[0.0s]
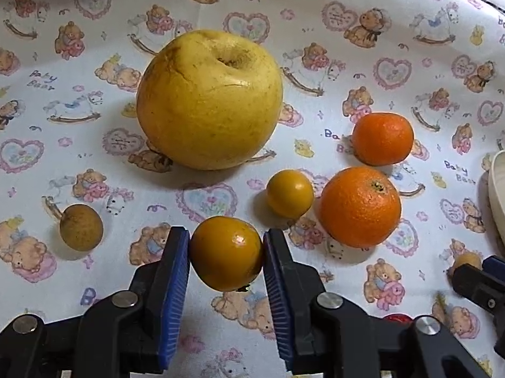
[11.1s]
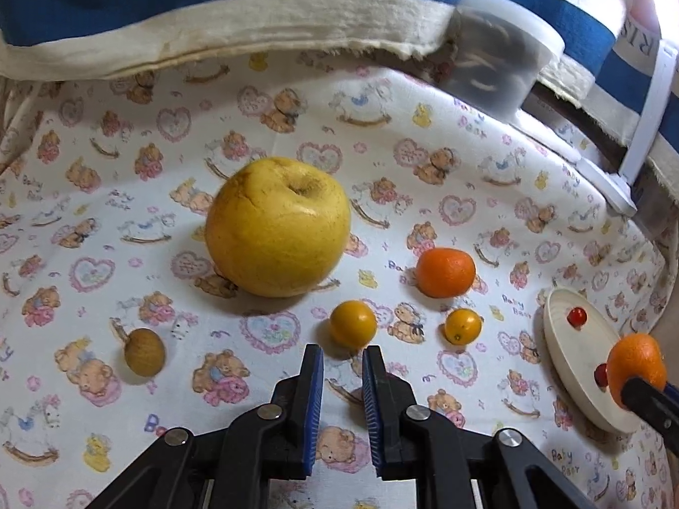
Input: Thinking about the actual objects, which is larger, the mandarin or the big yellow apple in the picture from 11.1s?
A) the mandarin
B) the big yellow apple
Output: B
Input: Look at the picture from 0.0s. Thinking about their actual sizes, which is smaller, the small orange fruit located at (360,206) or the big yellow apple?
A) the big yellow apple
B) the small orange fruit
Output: B
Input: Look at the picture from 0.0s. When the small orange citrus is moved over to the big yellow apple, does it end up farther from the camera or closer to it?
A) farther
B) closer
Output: A
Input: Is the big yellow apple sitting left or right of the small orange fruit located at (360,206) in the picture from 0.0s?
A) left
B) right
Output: A
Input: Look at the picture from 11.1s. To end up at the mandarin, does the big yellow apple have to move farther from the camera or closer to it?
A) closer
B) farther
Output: B
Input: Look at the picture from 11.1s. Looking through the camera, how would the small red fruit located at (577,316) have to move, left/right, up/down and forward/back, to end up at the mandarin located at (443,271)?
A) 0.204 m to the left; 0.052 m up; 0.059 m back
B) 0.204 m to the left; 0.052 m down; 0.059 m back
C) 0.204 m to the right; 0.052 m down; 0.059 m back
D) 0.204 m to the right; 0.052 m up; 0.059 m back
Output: A
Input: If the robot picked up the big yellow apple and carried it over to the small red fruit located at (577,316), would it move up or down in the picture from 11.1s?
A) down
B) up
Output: A
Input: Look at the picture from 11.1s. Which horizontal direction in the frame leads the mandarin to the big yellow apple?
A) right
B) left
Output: B
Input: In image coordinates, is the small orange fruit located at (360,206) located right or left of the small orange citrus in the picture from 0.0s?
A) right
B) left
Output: A
